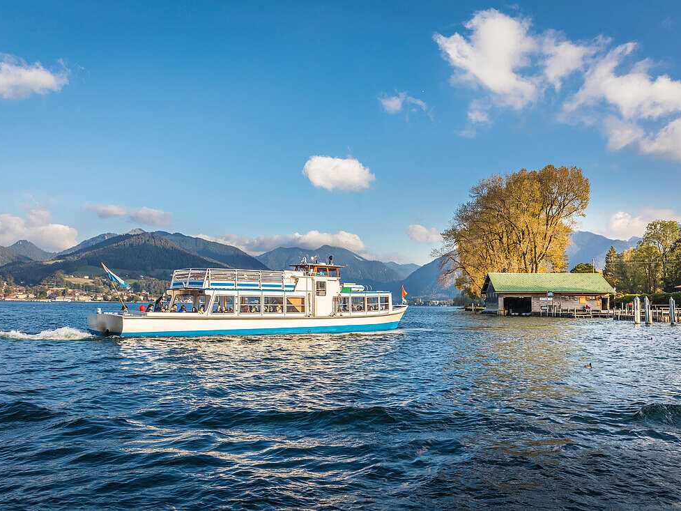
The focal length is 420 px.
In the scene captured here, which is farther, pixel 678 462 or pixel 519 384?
pixel 519 384

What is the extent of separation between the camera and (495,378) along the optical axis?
641 inches

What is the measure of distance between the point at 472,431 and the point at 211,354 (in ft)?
52.0

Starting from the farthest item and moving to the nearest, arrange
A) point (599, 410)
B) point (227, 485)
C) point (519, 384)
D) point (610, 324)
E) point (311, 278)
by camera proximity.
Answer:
point (610, 324) → point (311, 278) → point (519, 384) → point (599, 410) → point (227, 485)

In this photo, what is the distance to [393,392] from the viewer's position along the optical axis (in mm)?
14046

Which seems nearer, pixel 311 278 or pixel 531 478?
pixel 531 478

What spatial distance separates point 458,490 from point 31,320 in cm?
6360

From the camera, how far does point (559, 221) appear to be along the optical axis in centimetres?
6512

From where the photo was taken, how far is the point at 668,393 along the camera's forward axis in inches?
543

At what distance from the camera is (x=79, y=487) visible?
6.64 metres

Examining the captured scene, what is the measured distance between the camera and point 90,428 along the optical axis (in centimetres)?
984

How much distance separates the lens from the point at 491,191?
68780mm

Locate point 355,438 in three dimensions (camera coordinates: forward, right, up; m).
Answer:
(9.45, 0.33, -4.12)

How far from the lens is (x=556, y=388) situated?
14.6 metres

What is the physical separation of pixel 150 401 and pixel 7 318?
6216 cm

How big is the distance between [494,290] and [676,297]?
24738mm

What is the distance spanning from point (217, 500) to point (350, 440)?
12.0 ft

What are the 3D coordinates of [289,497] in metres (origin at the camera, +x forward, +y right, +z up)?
(6.49, -0.79, -3.76)

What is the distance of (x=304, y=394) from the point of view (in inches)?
536

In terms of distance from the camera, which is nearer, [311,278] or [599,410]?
[599,410]

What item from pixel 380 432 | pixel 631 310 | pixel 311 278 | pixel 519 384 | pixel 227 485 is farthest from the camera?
pixel 631 310

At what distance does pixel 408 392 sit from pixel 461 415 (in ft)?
10.2

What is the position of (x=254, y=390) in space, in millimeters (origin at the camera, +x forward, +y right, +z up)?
(14025, -2892, -4556)
